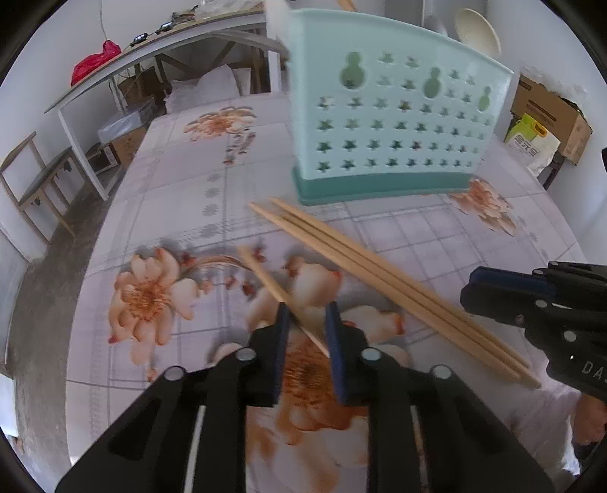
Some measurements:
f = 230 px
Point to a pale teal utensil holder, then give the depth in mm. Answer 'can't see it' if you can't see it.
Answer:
(393, 124), 133 millimeters
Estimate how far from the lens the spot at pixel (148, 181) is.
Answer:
About 217 millimeters
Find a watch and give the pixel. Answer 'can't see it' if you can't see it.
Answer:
can't see it
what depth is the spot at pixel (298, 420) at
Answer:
About 94 millimeters
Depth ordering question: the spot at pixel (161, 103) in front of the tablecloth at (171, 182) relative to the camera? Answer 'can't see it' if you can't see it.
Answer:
Nope
